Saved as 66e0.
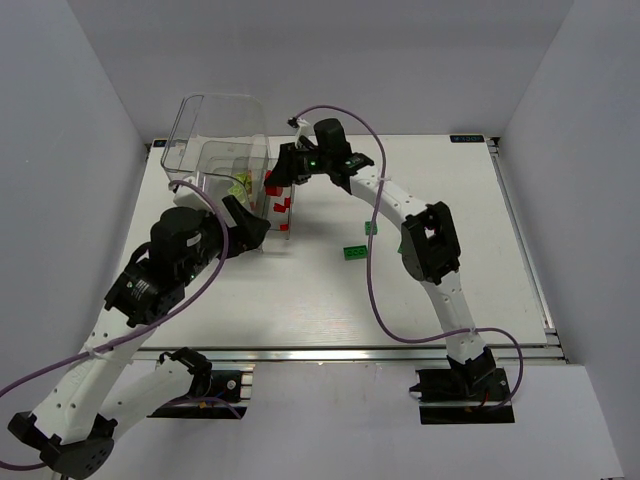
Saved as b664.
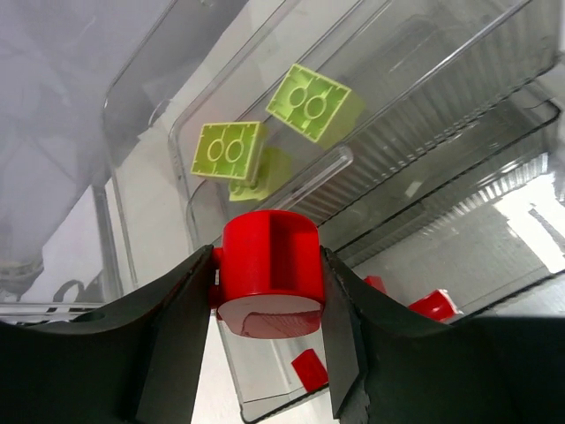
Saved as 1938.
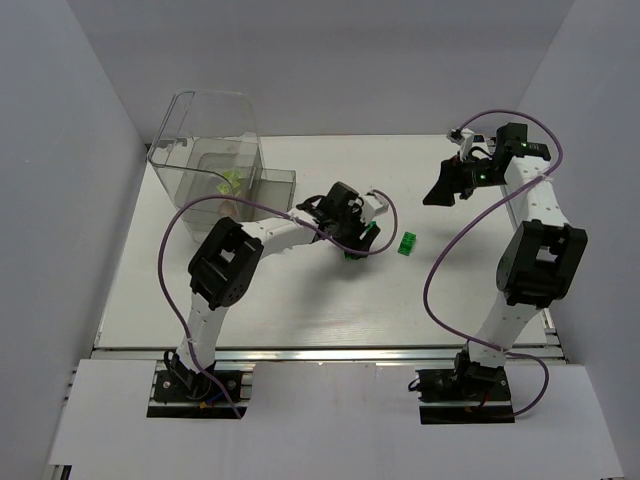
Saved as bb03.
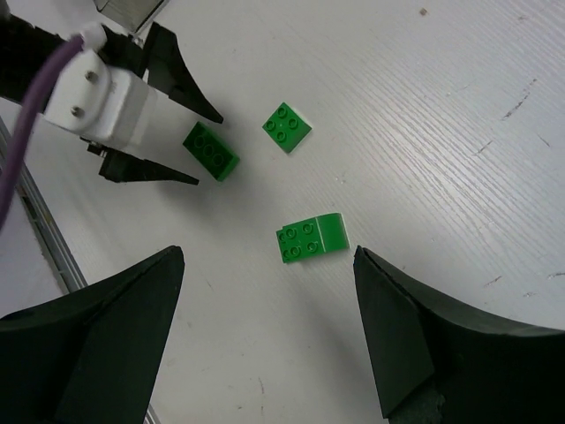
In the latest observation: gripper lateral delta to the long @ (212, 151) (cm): 6.9 to the left
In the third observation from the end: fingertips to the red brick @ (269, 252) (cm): 3.0
